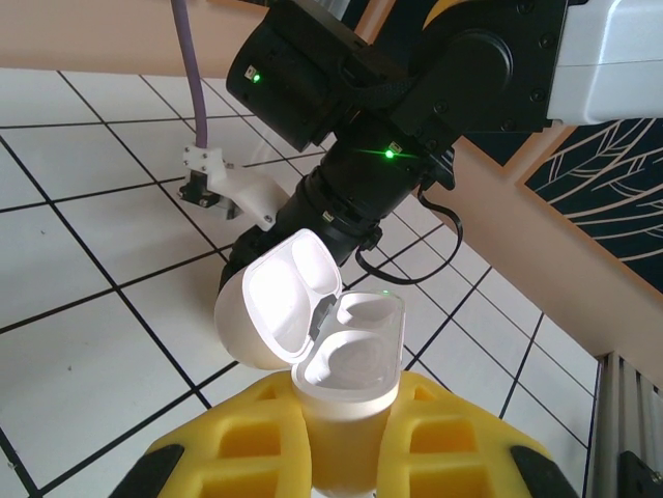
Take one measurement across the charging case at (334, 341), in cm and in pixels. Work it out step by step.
Physical span ≈ 3.6 cm
Opposite edges: (242, 271), (397, 389)
Apparent span = √((397 − 242)² + (389 − 271)²) = 195 px
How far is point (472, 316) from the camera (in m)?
0.52
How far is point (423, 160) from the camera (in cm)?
22.6
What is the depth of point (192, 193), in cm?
28.4
